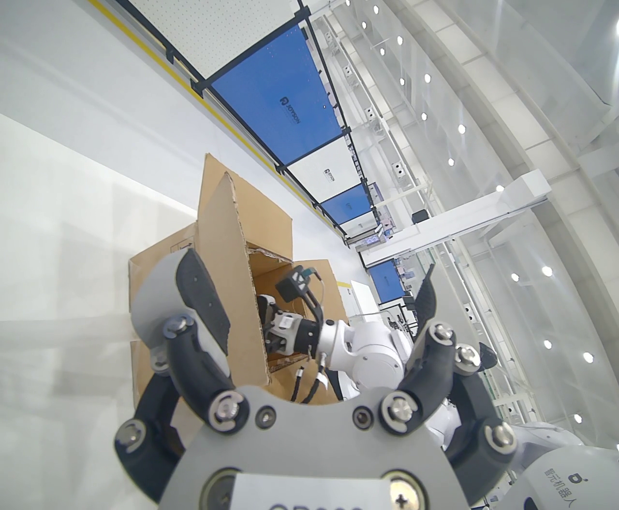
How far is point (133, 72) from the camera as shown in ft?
4.449

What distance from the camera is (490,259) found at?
8054 mm

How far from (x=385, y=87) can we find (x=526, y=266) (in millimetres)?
8321

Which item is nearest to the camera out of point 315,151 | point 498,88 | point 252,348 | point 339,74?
point 252,348

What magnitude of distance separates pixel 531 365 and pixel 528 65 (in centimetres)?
932.0

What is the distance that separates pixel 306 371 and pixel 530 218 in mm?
9081

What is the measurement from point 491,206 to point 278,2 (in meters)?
7.483

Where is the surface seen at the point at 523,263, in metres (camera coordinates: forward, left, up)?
(7.359, -6.882, -0.300)

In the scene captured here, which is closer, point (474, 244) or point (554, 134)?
point (554, 134)

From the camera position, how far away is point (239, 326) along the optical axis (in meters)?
0.234

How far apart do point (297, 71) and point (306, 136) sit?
2.695ft

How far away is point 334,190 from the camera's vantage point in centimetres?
425.2

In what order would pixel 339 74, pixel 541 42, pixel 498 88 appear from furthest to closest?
pixel 339 74
pixel 498 88
pixel 541 42

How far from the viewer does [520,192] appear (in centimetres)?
601.0

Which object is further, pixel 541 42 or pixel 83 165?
pixel 541 42

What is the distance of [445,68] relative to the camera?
24.512 feet

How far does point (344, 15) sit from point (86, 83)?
1182.0cm

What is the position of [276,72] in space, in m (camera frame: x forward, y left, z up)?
(2.111, 0.368, 1.724)

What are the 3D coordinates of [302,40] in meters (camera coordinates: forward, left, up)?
(1.914, 0.118, 1.862)

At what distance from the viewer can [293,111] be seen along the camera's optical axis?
2.549 meters

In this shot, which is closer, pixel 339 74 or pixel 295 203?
pixel 295 203

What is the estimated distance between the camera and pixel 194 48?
5.693ft

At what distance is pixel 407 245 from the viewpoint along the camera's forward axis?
7.224m
